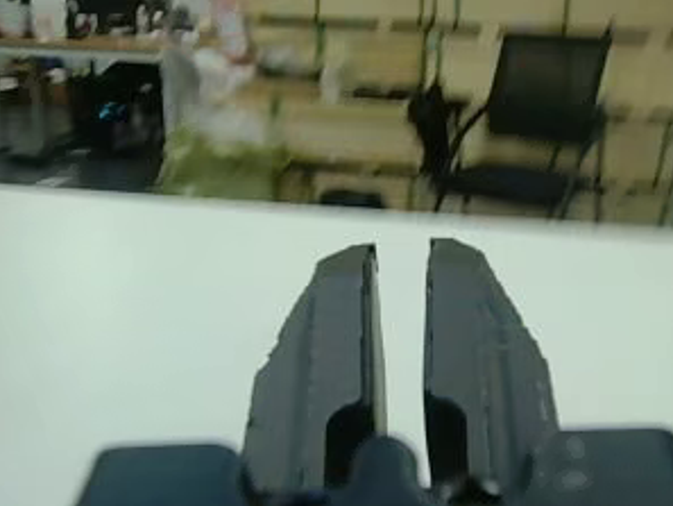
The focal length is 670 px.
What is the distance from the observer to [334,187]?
2.730 metres

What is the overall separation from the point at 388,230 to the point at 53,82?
4139 millimetres

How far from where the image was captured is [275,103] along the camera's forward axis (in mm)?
2704

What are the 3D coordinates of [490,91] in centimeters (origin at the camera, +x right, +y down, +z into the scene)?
(56.4, -58.8, 244.6)

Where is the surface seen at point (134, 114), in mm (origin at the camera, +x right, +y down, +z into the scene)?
(-1114, -766, 3931)

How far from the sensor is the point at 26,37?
3514 millimetres

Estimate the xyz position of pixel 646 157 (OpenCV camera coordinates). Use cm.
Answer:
(123.7, -38.2, 259.7)

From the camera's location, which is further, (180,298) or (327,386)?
(180,298)

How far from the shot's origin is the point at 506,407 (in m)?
0.074

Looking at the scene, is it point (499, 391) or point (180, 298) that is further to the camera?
point (180, 298)

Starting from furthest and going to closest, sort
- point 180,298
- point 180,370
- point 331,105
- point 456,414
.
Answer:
1. point 331,105
2. point 180,298
3. point 180,370
4. point 456,414

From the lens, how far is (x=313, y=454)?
7.2cm

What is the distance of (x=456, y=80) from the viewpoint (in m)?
2.743

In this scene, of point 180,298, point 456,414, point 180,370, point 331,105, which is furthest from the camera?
point 331,105

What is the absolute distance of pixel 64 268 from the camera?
22.03 inches

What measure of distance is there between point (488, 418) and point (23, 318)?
0.460 m

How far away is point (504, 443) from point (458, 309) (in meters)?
0.024

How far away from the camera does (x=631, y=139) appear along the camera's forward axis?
2.593 meters

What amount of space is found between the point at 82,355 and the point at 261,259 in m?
0.191

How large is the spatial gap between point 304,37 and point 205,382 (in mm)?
2693

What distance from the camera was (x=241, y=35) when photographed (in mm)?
2964

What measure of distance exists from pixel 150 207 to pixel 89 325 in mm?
277
